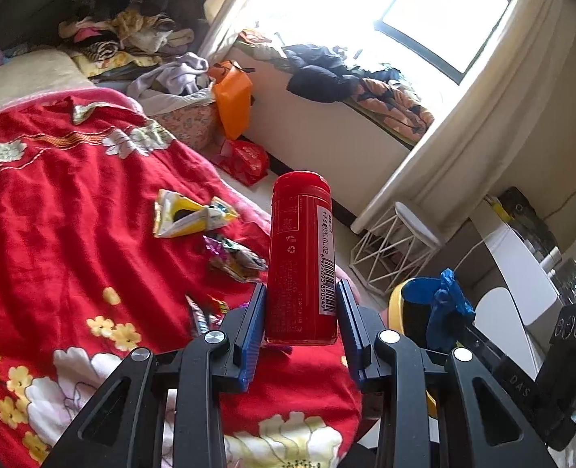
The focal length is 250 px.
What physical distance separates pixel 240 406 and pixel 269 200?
4.191ft

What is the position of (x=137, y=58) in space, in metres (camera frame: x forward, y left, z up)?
(1.002, 0.911, 1.039)

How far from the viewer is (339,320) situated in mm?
100

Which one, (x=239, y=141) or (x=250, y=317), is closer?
(x=250, y=317)

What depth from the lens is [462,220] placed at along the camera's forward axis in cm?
116.4

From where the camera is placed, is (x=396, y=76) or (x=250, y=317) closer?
(x=250, y=317)

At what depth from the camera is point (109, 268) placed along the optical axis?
0.647 feet

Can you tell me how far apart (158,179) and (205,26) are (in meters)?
1.620

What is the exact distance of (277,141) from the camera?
154.9 centimetres

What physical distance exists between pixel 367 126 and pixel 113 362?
1461mm

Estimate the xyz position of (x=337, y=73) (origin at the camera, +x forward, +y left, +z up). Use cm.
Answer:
(119.2, -27.3, 91.8)

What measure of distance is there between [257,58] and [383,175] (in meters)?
1.106

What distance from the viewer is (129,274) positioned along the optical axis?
0.204 m

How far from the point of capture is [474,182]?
1.053 metres

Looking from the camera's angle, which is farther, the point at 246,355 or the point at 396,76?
the point at 396,76

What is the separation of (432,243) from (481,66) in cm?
92.3

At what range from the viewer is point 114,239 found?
0.219 m

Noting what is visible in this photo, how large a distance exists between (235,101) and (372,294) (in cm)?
129.2

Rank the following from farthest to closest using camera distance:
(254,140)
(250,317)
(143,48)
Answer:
(254,140), (143,48), (250,317)

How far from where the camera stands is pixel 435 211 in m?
1.223

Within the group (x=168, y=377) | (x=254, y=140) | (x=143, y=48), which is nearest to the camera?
(x=168, y=377)

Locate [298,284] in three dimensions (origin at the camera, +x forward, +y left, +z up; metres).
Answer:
(0.109, -0.004, -0.022)

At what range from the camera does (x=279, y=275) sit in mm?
114
